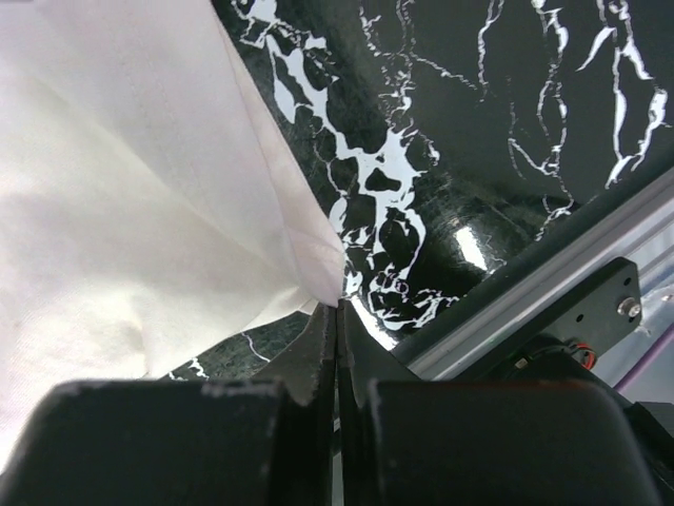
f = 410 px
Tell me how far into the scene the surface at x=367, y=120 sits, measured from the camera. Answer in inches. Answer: 6.6 inches
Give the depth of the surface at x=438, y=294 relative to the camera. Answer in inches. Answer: 8.8 inches
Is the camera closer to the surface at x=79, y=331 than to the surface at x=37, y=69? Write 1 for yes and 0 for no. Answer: 0
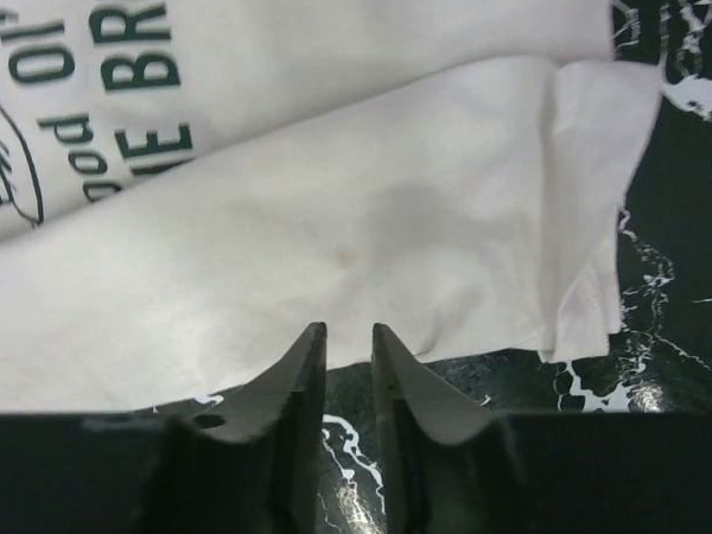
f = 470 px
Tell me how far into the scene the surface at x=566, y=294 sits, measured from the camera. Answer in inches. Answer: 7.9 inches
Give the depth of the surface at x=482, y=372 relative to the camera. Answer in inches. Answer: 9.3 inches
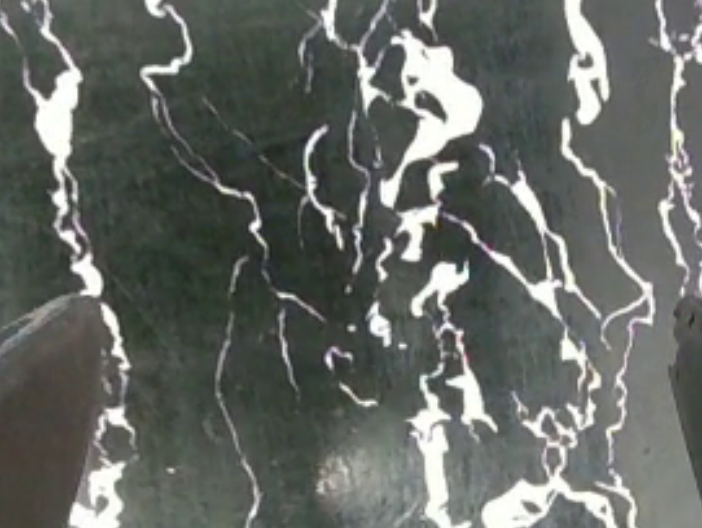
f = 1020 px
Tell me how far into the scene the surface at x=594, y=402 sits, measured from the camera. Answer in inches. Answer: 13.4 inches
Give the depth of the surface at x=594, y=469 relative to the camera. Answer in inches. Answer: 13.4 inches
